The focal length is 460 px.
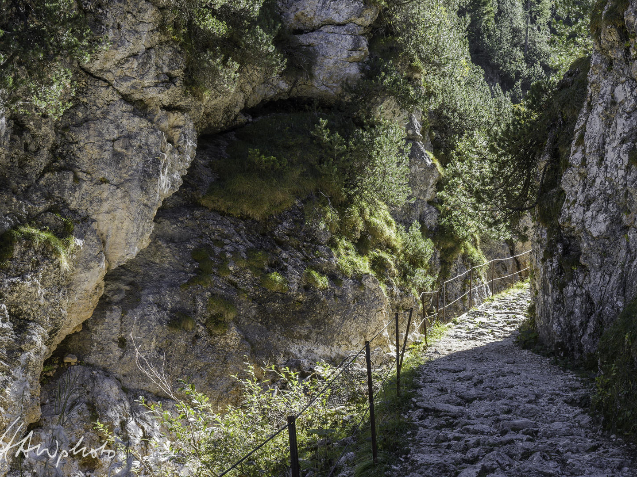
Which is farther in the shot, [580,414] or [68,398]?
[68,398]

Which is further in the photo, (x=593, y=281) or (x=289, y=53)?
(x=289, y=53)

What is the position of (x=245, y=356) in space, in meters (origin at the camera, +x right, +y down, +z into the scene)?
(-1.72, 2.77, 10.76)

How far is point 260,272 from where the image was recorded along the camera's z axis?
1234cm

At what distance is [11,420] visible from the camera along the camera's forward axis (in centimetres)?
787

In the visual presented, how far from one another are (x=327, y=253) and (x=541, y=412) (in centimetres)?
811

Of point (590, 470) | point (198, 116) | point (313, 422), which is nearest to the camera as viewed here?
point (590, 470)

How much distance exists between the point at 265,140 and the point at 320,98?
10.8ft

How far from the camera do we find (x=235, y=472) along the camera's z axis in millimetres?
5512

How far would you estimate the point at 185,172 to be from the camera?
11728 millimetres

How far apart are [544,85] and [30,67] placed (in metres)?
11.8

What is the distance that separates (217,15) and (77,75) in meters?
4.16

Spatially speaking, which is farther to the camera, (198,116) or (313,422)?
(198,116)

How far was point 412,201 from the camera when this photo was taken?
1525 cm

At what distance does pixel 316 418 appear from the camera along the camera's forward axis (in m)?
6.70

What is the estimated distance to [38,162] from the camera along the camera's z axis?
30.1ft

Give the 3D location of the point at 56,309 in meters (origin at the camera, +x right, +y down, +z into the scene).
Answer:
(-5.11, 1.39, 9.00)

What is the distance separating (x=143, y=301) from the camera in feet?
34.4

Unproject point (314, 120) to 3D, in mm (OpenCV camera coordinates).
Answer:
(-120, -4108, 15900)

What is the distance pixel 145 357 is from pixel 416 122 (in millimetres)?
13557

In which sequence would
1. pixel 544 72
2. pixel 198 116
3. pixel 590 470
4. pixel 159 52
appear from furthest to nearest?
pixel 544 72 > pixel 198 116 > pixel 159 52 > pixel 590 470

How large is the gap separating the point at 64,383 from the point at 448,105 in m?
17.6

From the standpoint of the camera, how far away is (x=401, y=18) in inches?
693
